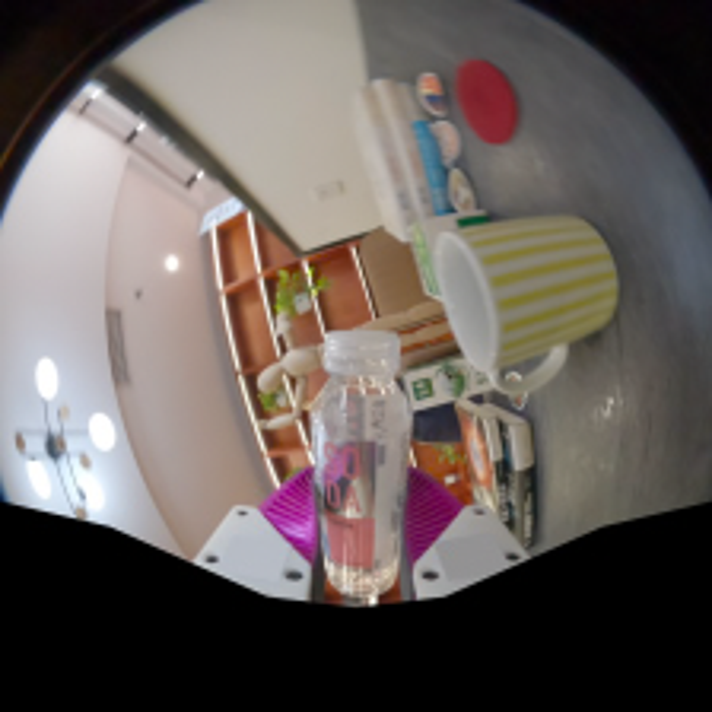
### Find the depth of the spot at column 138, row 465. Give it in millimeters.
1170 mm.

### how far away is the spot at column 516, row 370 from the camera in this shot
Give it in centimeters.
29.1 cm.

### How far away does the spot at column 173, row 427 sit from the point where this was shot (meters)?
1.598 m.

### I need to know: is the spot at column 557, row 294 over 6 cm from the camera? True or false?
True.

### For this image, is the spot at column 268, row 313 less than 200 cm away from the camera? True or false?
False.

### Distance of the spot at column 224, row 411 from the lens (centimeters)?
224.4 cm.

